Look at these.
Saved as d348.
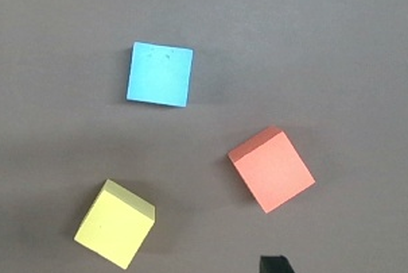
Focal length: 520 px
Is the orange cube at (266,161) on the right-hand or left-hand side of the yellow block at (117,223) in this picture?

right

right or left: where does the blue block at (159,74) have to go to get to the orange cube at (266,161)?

right

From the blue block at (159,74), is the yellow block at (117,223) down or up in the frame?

down

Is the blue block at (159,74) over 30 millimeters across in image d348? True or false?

true

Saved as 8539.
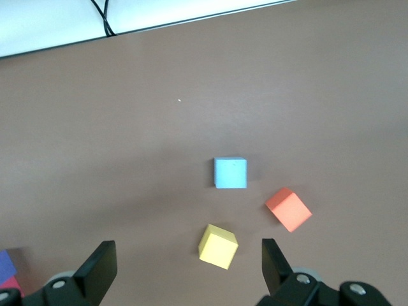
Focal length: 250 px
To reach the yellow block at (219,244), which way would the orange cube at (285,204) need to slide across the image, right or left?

left

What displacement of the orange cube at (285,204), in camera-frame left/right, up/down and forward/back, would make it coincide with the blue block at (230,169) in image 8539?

left by 118 millimeters, up by 75 millimeters, back by 18 millimeters

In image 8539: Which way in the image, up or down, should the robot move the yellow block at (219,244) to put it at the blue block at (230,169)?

up

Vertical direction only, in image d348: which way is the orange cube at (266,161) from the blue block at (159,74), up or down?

down

